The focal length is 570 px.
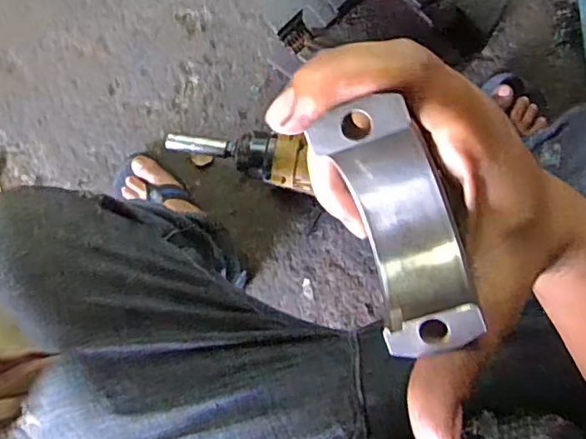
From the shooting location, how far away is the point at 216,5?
2.899 feet

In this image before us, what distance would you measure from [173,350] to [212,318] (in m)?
0.035

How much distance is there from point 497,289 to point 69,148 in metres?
0.863

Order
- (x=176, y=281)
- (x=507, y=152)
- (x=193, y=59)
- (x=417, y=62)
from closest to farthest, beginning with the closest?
(x=417, y=62)
(x=507, y=152)
(x=176, y=281)
(x=193, y=59)

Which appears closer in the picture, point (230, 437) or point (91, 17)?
point (230, 437)

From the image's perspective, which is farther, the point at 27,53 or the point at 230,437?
the point at 27,53

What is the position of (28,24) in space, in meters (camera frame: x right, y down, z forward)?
(-0.437, -0.326, 0.942)

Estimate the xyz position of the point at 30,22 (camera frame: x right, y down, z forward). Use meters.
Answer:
(-0.434, -0.329, 0.943)

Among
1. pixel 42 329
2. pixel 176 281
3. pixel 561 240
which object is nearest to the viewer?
pixel 561 240

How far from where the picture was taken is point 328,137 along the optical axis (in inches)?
6.39

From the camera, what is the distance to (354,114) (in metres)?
0.159

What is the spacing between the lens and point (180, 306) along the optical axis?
16.87 inches

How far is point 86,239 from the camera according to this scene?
0.409 m

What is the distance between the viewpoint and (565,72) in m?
0.790

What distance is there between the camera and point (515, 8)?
78.5 cm

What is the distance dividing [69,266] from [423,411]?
30.2 cm

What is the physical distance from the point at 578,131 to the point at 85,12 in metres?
0.817

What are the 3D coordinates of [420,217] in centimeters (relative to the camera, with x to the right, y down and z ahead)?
(4.4, -0.1, 19.2)

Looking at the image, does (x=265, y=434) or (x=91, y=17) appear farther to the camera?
(x=91, y=17)

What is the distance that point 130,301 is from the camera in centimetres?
41.5

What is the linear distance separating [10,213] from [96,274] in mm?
71

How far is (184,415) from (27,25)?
786 mm

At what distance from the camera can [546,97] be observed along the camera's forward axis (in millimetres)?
791
